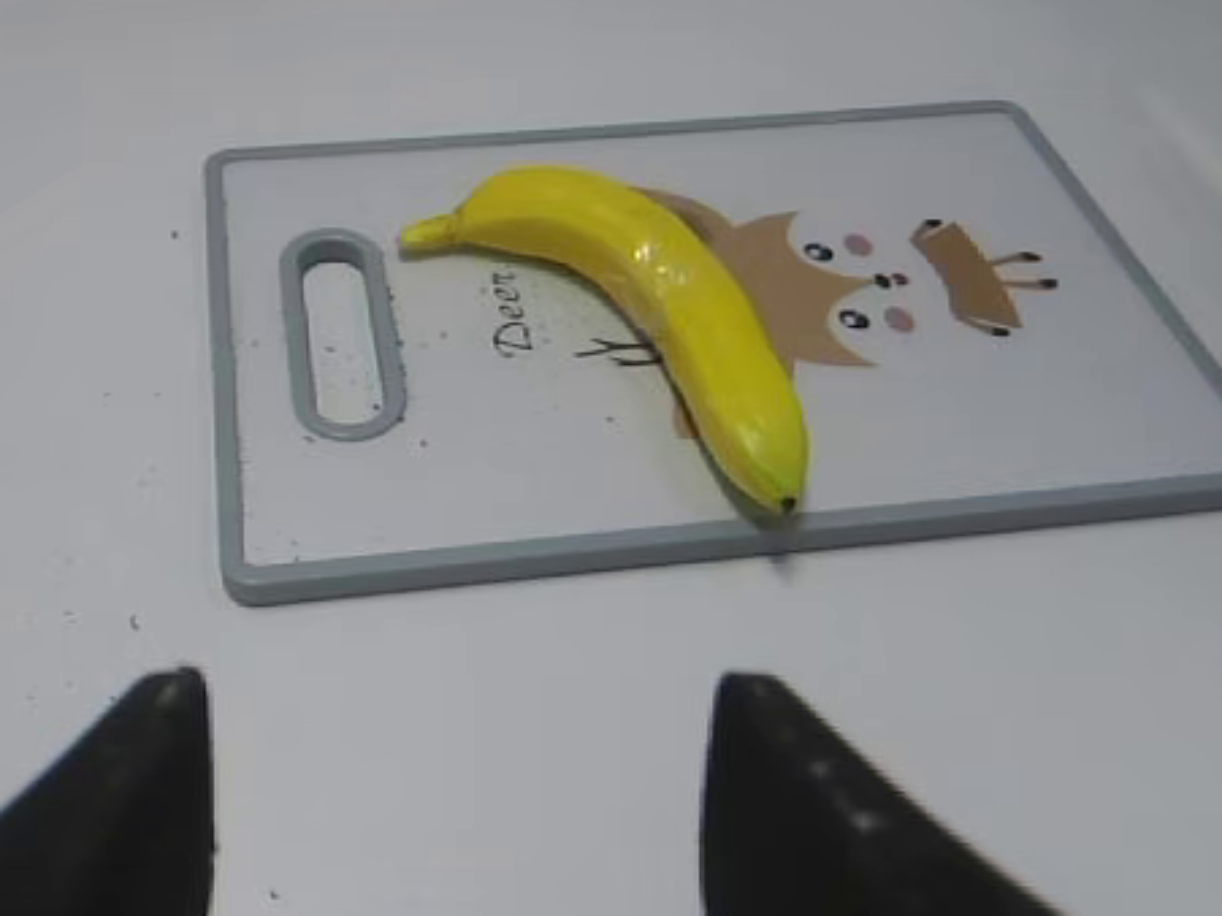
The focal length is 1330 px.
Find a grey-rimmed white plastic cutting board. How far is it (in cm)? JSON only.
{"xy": [540, 456], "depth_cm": 45.8}
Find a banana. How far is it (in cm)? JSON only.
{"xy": [581, 220], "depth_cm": 49.8}
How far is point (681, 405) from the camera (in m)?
0.476
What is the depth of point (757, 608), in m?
0.423
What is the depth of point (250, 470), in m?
0.451
